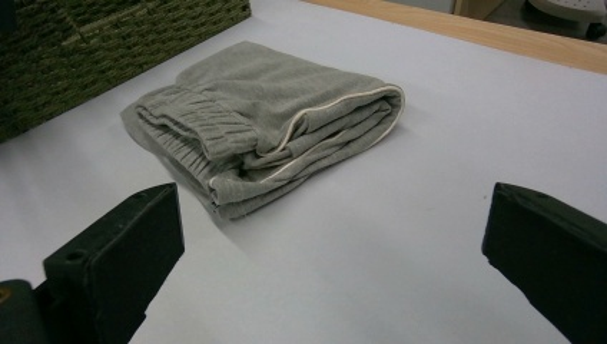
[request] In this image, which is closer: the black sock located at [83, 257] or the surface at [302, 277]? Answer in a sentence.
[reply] I can't tell, because I don't see any black sock.
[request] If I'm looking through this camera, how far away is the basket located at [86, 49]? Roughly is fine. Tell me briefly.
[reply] Somewhere near 368 millimetres.
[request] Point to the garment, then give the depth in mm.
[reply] [272, 122], 264 millimetres
